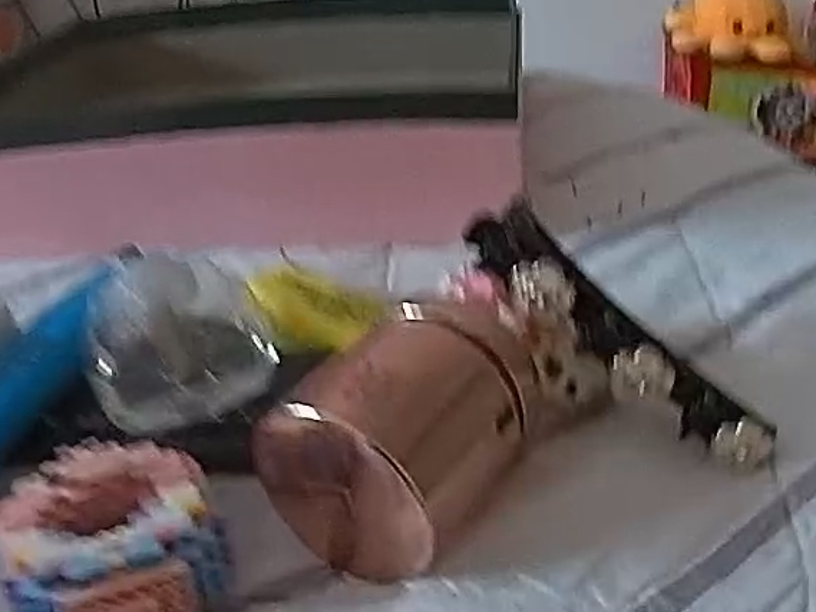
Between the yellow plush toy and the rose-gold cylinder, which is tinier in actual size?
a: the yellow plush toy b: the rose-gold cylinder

b: the rose-gold cylinder

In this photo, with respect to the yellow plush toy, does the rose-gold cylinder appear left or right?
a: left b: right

a: left

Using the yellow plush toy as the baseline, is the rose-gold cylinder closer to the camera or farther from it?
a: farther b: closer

b: closer

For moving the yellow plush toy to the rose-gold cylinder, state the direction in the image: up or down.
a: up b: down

b: down

